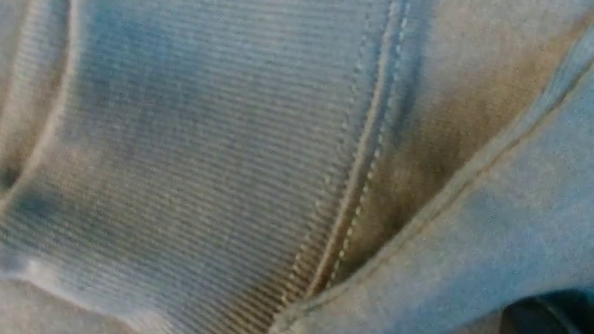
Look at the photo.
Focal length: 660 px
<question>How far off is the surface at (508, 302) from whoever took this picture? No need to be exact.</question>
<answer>It's about 11cm away.</answer>
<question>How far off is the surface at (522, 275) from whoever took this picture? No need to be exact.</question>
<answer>It's about 10cm away.</answer>
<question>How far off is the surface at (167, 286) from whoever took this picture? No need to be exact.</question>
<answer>It's about 11cm away.</answer>
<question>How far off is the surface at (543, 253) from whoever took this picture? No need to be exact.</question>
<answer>It's about 10cm away.</answer>
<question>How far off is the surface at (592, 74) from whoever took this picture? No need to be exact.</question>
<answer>It's about 10cm away.</answer>
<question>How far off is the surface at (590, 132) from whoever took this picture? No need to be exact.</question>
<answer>It's about 10cm away.</answer>
